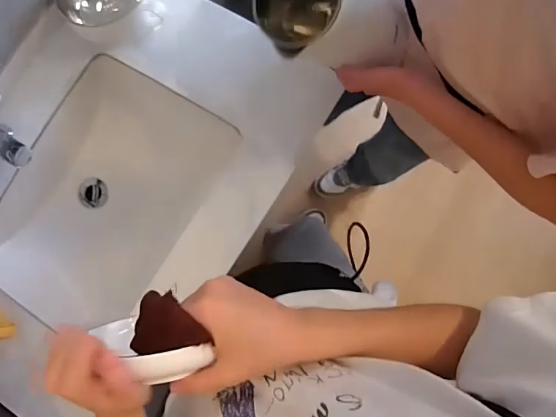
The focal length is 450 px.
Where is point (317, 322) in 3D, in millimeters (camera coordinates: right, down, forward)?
(36, 96, 378)

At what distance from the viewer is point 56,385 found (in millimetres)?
319

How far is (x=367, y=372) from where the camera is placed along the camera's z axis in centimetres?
34.3

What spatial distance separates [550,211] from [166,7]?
0.660 meters

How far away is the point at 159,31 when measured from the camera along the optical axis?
2.312 feet

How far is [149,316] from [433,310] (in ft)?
0.852

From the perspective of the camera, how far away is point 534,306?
363 millimetres

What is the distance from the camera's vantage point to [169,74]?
70.5 cm

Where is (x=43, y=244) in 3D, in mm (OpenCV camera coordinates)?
(-460, 67, 803)

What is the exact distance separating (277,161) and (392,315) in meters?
0.382

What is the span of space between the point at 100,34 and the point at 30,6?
0.443 feet

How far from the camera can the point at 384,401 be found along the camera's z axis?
287mm

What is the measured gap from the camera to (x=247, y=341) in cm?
35.7

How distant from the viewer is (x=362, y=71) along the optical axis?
0.602 m

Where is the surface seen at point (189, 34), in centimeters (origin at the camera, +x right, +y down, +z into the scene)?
(-13.5, -29.3, 70.3)

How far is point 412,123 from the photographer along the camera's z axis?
76.4 cm
